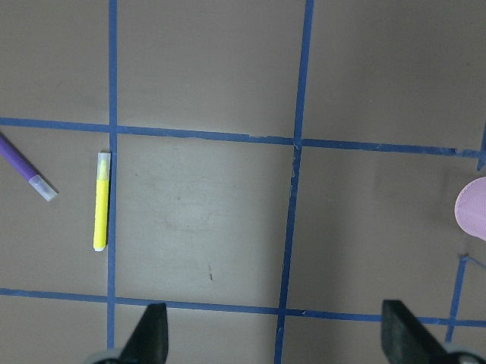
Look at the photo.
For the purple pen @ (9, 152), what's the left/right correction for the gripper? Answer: 32 centimetres left
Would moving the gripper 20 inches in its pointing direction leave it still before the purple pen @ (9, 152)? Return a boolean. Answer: False
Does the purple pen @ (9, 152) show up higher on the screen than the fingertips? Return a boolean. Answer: True
